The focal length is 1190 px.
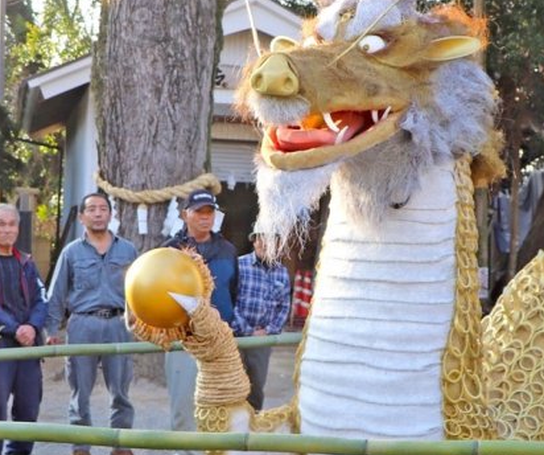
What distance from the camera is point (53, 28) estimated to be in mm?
25690

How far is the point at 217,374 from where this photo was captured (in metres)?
3.54

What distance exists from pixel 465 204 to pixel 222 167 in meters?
12.1

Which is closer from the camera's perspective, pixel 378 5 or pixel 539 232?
pixel 378 5

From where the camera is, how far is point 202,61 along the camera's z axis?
986 cm

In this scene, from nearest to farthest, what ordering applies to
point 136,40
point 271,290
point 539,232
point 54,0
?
point 271,290
point 136,40
point 539,232
point 54,0

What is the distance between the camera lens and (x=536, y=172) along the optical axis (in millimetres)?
17860

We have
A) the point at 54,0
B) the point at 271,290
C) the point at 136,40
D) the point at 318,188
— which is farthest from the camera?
the point at 54,0

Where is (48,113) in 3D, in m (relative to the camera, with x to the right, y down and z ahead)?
(-3.21, -1.63, 17.11)

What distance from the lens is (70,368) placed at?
22.8 ft

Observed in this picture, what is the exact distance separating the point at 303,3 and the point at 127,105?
9539 mm

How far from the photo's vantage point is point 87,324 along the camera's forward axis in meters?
6.72

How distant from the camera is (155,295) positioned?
327cm

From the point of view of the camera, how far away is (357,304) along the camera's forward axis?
3516mm

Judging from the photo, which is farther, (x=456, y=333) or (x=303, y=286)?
(x=303, y=286)

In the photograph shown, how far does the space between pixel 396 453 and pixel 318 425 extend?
599 mm

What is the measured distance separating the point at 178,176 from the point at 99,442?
22.2 feet

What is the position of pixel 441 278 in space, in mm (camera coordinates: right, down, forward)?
(503, 151, 3510)

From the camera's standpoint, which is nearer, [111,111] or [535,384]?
[535,384]

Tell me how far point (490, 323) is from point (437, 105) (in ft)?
3.42

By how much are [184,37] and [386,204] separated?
6488 millimetres

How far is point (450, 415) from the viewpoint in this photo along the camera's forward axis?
3.45 m

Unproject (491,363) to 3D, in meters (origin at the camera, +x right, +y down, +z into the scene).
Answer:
(0.74, 0.46, 3.98)
